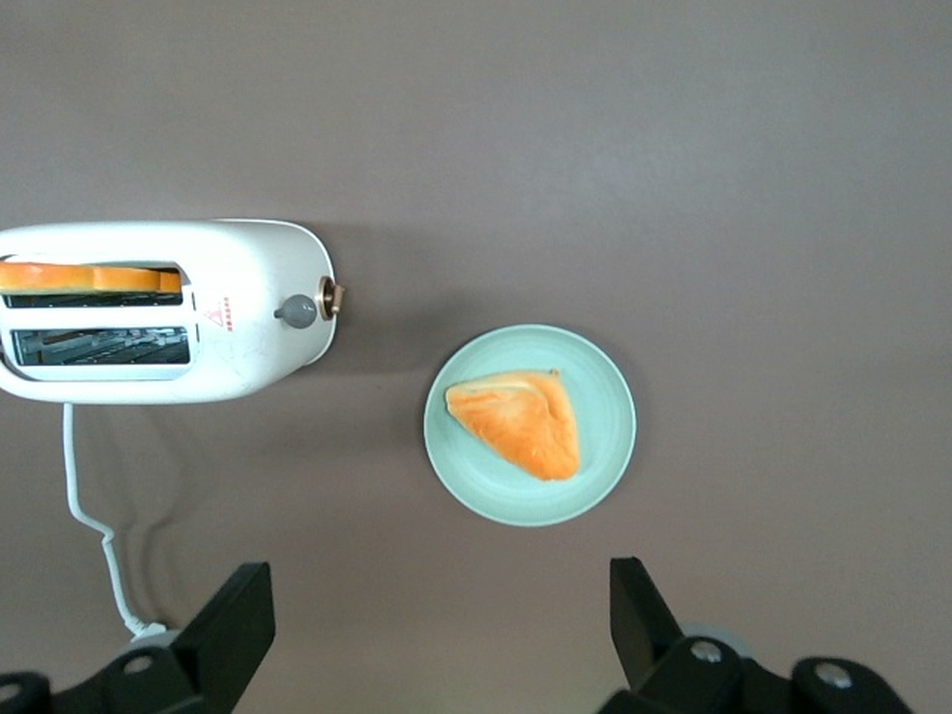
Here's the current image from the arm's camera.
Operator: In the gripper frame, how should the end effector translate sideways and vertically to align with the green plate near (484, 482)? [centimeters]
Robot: Right by 1.0 centimeters / down by 12.3 centimeters
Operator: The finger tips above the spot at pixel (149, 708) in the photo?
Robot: Yes
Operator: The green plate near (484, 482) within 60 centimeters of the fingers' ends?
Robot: Yes
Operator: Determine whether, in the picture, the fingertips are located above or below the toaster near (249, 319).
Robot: Below
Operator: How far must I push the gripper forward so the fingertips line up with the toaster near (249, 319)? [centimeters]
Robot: Approx. 24.3 centimeters
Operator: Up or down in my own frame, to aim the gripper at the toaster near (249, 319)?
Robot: Up
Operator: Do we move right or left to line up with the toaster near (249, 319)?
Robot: Left
